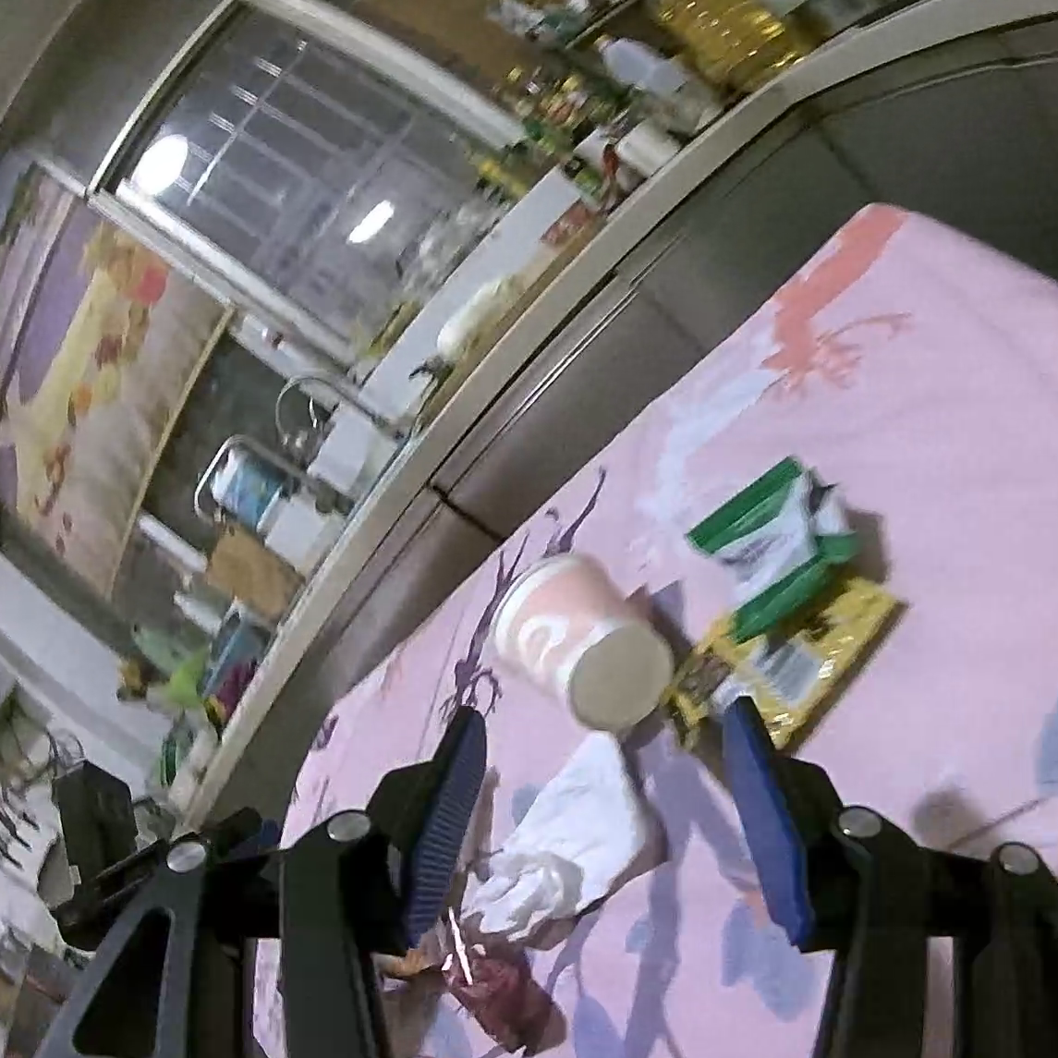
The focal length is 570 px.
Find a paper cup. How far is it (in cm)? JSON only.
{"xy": [565, 626], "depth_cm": 25.8}
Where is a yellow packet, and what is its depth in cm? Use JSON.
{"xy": [791, 668], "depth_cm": 20.6}
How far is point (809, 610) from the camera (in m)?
0.21
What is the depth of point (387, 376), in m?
1.12
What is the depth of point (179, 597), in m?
1.34
